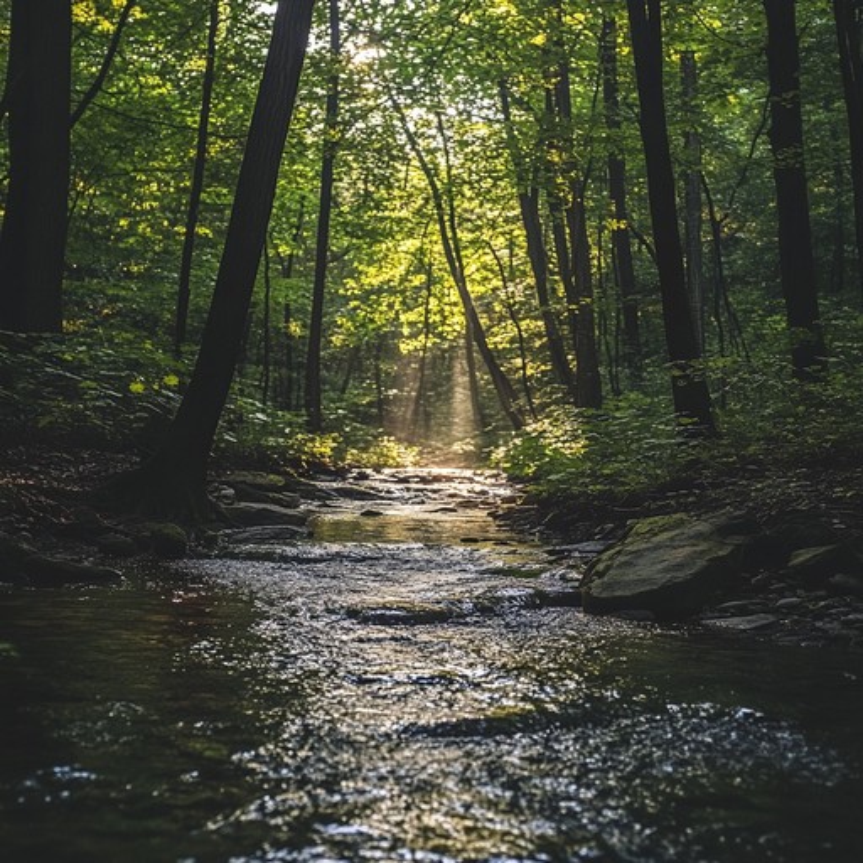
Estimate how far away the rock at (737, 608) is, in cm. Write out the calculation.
Edge pixels: (714, 609), (767, 605)
Actual size ≈ 32.5 cm
Apparent size = √((767 − 714)² + (609 − 605)²) = 53 px
Focal length ≈ 830 px
Depth = focal length × actual size ÷ apparent size = 830 × 32.5 ÷ 53 = 509.0 cm
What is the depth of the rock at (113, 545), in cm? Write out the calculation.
Edge pixels: (95, 545), (136, 545)
Actual size ≈ 33.2 cm
Apparent size = 136 − 95 = 41 px
Depth = focal length × actual size ÷ apparent size = 830 × 33.2 ÷ 41 = 672.1 cm
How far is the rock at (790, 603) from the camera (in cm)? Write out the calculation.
Edge pixels: (775, 606), (802, 600)
Actual size ≈ 17.1 cm
Apparent size = √((802 − 775)² + (606 − 600)²) = 28 px
Depth = focal length × actual size ÷ apparent size = 830 × 17.1 ÷ 28 = 506.9 cm
